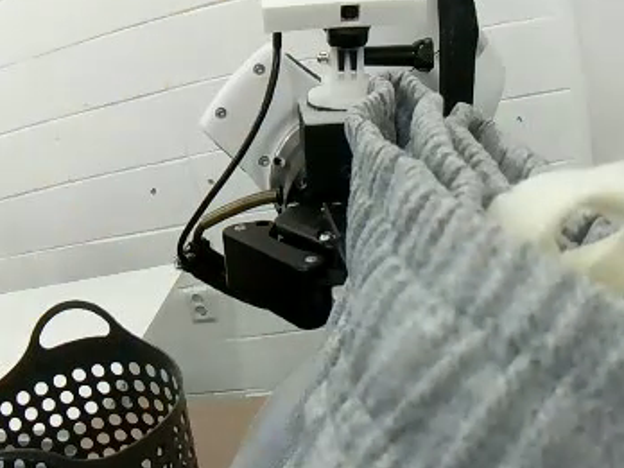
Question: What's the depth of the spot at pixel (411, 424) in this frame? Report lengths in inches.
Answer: The spot at pixel (411, 424) sits about 3.1 in away.

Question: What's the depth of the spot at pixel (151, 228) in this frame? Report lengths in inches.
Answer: The spot at pixel (151, 228) sits about 72.1 in away.

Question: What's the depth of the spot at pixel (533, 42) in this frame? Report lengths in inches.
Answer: The spot at pixel (533, 42) sits about 60.7 in away.

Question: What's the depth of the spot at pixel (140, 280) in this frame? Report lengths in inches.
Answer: The spot at pixel (140, 280) sits about 52.8 in away.

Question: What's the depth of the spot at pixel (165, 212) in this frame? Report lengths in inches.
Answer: The spot at pixel (165, 212) sits about 71.4 in away.

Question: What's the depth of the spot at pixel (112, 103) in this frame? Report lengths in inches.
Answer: The spot at pixel (112, 103) sits about 68.2 in away.

